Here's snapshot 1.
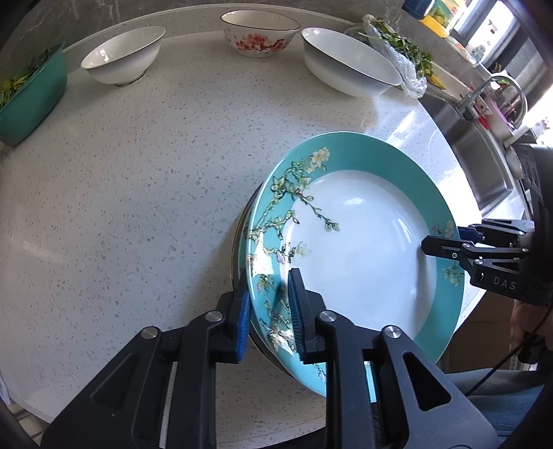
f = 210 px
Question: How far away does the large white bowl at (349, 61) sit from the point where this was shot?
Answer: Approximately 27.1 cm.

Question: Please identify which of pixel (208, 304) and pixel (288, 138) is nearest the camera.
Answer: Pixel (208, 304) is in front.

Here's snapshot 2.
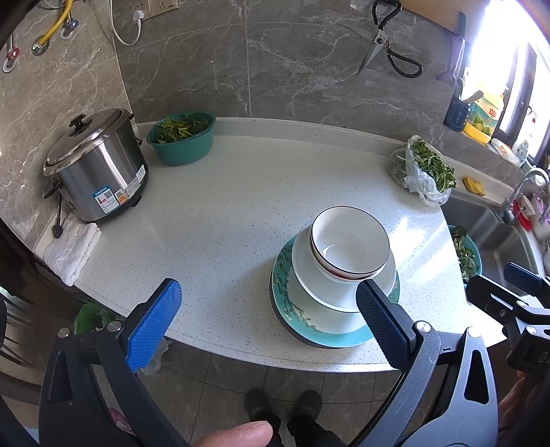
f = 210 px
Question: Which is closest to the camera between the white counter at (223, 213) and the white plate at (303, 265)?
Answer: The white plate is nearer the lens.

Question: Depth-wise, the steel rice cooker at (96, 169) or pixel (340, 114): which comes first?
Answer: Closer: the steel rice cooker at (96, 169)

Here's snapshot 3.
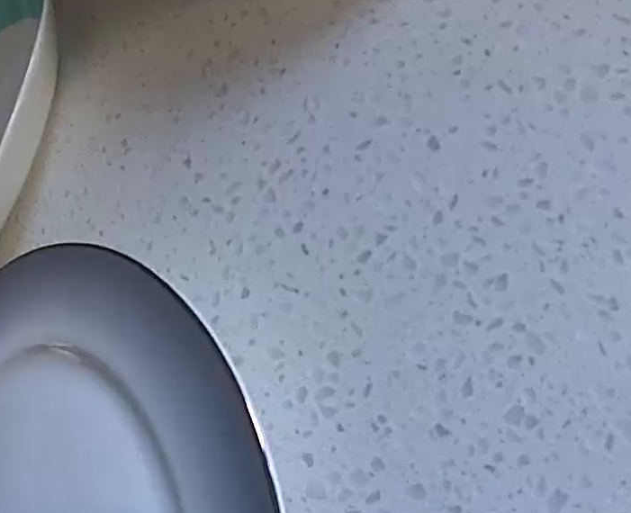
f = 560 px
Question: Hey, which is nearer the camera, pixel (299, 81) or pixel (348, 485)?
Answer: It's pixel (348, 485).

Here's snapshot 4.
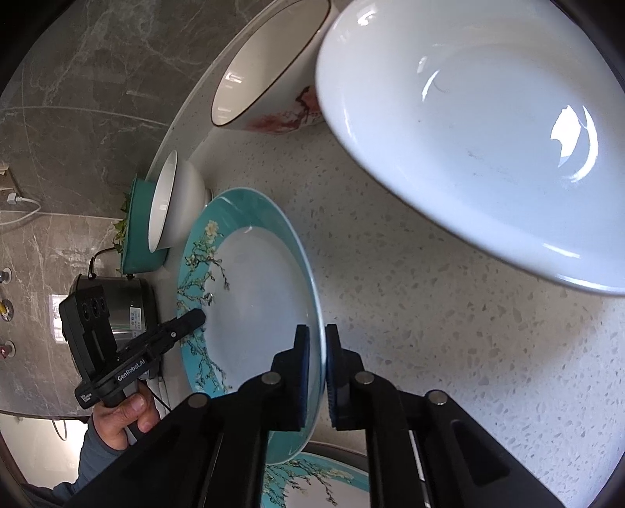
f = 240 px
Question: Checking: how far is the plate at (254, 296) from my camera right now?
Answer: 17.2 cm from the camera.

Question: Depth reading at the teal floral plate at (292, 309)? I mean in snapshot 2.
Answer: Looks like 26.9 cm.

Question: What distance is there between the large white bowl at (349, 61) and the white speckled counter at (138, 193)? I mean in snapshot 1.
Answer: Somewhere around 37.8 cm.

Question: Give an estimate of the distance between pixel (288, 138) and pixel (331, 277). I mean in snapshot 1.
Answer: Around 15.4 cm.

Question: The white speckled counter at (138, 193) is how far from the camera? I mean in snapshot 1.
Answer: The depth is 16.9 cm.

